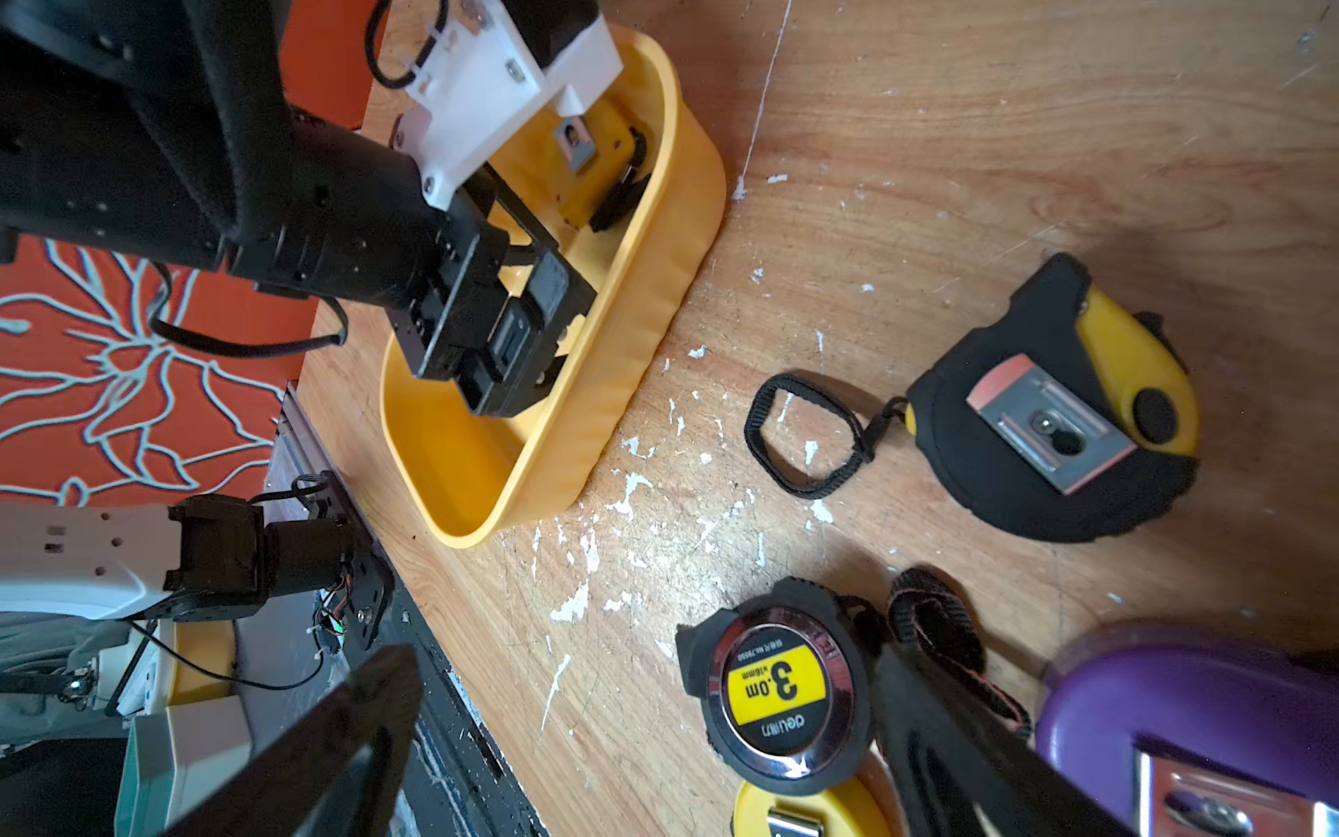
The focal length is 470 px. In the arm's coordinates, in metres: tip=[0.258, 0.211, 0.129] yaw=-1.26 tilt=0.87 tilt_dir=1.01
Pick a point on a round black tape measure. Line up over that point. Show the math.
Round black tape measure: pixel (780, 688)
Going straight down, the gripper lands at: (810, 597)
Gap right in the picture: about -0.008 m
Gap up in the picture: about -0.027 m
Picture right, in the arm's axes = (cos(yaw), sin(yaw)) = (cos(-1.26), sin(-1.26)) = (0.306, -0.952)
Picture up, in the arm's axes = (-sin(yaw), cos(yaw)) = (0.952, 0.306)
Move = gap right * picture right + gap up * picture up = -0.008 * (0.306, -0.952) + (-0.027) * (0.952, 0.306) = (-0.028, -0.001) m
Goal = tip + move = (0.258, 0.211) + (-0.028, -0.001) = (0.230, 0.210) m
Length of the move = sqrt((-0.028)^2 + (-0.001)^2) = 0.028 m
Lined up before moving (within 0.02 m)? 0.028 >= 0.02, so no
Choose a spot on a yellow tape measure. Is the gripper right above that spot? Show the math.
Yellow tape measure: pixel (579, 156)
Going straight down, the gripper lands at: (810, 597)
Gap right in the picture: about -0.093 m
Gap up in the picture: about 0.182 m
Picture right, in the arm's axes = (cos(yaw), sin(yaw)) = (cos(-1.26), sin(-1.26)) = (0.306, -0.952)
Picture up, in the arm's axes = (-sin(yaw), cos(yaw)) = (0.952, 0.306)
Move = gap right * picture right + gap up * picture up = -0.093 * (0.306, -0.952) + 0.182 * (0.952, 0.306) = (0.145, 0.144) m
Goal = tip + move = (0.258, 0.211) + (0.145, 0.144) = (0.403, 0.355) m
Length of the move = sqrt(0.145^2 + 0.144^2) = 0.204 m
Lined up (within 0.02 m)? 0.204 >= 0.02, so no
